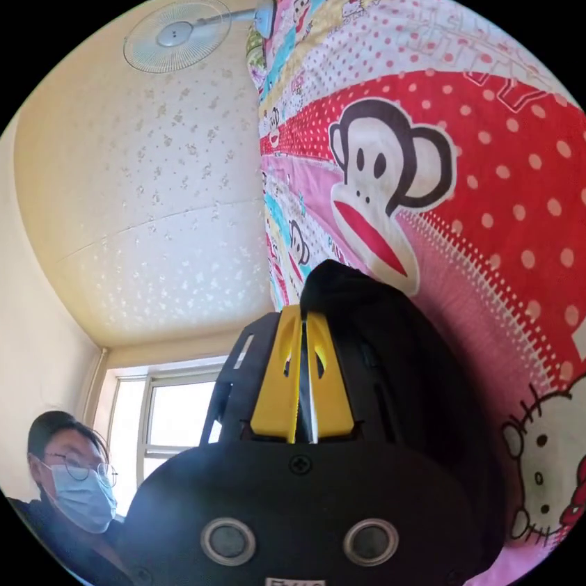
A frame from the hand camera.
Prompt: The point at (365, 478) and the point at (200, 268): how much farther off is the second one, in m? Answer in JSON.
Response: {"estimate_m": 1.250}

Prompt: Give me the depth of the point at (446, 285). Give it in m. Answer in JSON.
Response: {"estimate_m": 0.083}

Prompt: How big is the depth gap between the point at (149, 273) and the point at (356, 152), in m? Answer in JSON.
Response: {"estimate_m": 1.066}

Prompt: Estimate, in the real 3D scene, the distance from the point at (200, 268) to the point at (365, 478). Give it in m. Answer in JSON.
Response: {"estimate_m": 1.434}

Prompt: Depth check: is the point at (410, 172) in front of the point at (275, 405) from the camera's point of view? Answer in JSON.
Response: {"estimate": false}

